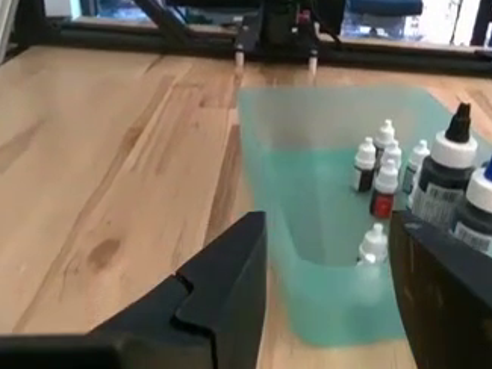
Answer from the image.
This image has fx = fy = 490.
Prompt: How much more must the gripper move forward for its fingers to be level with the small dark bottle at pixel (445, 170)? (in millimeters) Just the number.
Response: 195

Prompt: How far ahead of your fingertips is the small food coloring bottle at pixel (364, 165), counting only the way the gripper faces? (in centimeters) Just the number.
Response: 29.3

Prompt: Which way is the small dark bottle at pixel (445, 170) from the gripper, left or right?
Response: right

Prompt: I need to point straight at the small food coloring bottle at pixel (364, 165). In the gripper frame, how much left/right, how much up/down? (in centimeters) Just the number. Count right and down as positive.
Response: (+5.5, +10.7)

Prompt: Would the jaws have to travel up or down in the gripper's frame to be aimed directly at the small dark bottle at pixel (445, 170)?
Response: down

